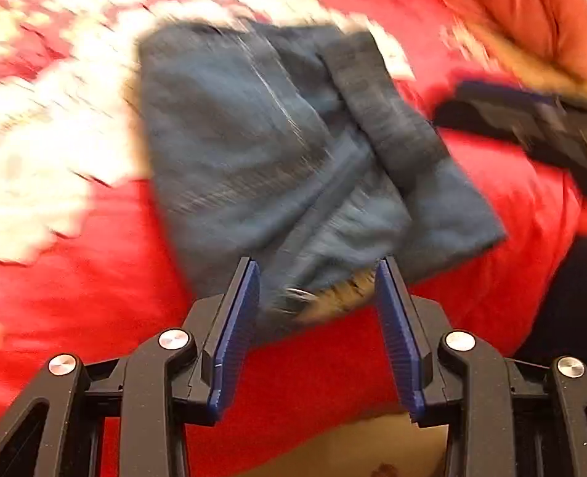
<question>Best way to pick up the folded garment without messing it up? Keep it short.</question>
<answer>Grip all layers together, lift slowly</answer>
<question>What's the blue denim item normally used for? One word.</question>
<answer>Wearing</answer>
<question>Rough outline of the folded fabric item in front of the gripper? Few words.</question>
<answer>Roughly rectangular, uneven edges</answer>
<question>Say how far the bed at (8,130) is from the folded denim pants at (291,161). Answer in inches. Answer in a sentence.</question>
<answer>A straight line from the bed at (8,130) to the folded denim pants at (291,161) would be 6.0 inches long.</answer>
